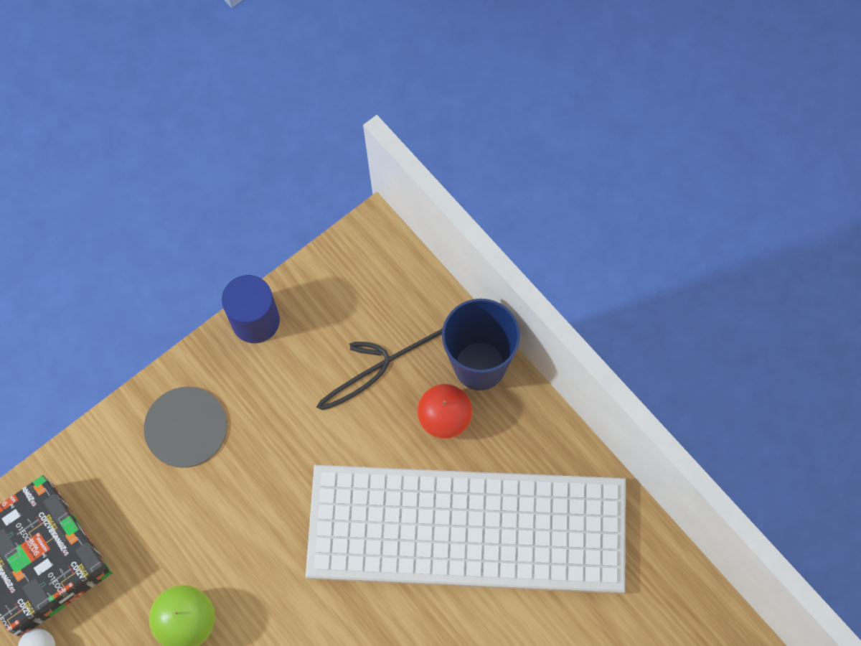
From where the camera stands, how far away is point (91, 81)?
286.2cm

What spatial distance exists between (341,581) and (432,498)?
0.455 ft

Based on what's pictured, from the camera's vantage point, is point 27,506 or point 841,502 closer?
point 27,506

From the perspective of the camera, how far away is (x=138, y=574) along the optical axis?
1.687 meters

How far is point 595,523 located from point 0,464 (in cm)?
132.6

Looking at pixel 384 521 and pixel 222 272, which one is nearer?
pixel 384 521

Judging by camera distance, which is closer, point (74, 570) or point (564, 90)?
point (74, 570)

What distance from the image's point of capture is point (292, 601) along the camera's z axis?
167.4 centimetres

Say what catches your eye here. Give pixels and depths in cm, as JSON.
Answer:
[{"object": "box", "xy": [42, 557], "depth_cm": 164.4}, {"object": "cylinder", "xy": [250, 309], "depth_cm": 171.0}]

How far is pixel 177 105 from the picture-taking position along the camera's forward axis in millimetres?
2841

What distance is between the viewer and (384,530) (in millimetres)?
1681

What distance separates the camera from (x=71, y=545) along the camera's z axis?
1648 mm

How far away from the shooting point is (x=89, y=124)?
2831 millimetres

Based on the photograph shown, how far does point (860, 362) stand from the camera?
103.99 inches

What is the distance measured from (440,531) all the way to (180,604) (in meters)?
0.298

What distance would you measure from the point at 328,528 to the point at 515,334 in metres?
0.305

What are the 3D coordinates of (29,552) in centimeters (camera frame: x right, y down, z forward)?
(-44.4, 25.4, 164.6)

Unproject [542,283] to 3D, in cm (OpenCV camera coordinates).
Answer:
(20.3, -7.1, 270.4)
